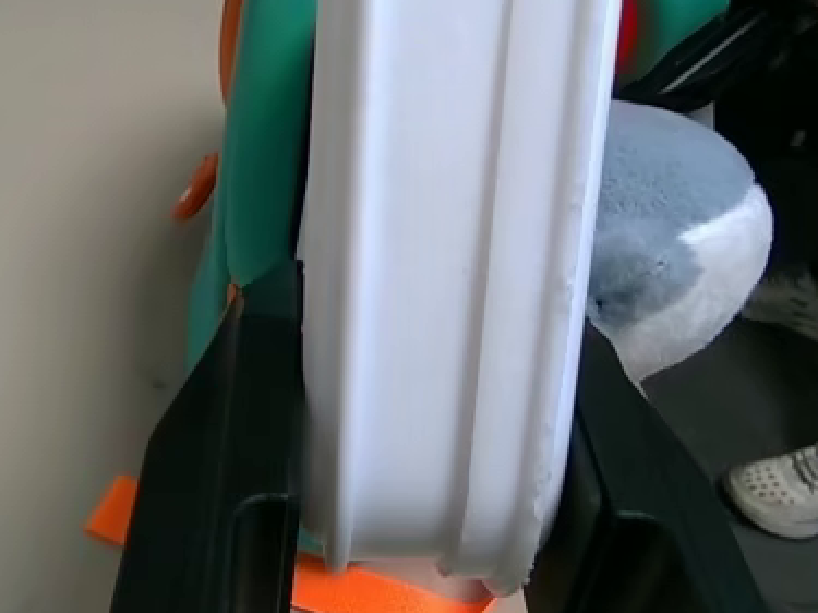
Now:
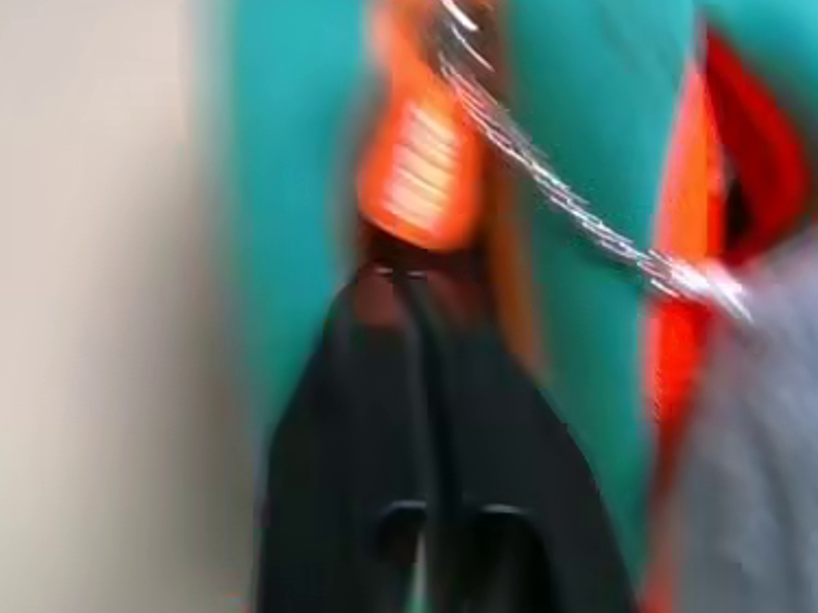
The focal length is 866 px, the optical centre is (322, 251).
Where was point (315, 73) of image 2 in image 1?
out of view
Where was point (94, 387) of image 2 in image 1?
[37, 273]
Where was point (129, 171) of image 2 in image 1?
[104, 132]
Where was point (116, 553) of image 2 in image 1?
[29, 392]
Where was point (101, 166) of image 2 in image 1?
[80, 124]
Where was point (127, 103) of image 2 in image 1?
[113, 87]
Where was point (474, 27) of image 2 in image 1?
out of view
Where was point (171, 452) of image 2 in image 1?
[95, 330]
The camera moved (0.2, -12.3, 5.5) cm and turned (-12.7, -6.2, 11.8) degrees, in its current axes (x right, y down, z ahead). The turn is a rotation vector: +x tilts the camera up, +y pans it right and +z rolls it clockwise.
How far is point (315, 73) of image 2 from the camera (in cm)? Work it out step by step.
In image 1: out of view, so can't triangulate
Depth: about 12.5 cm
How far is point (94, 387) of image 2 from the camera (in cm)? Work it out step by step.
In image 1: (37, 273)
Lens distortion: small
With the camera's turn undone = (37, 273) rotated by (12.7, 6.2, -11.8) degrees = (125, 130)
Shift in y = 130 - 387 = -257 px
Pixels from centre = 130 - 251 = -121 px
Depth = (focal length * move down - pixels from centre * move ahead) / shift = (866 * (-12.3) - (-121) * 5.5) / (-257) = (-10651.8 - (-665.5)) / (-257) = -9986.3 / (-257) = 38.9 cm
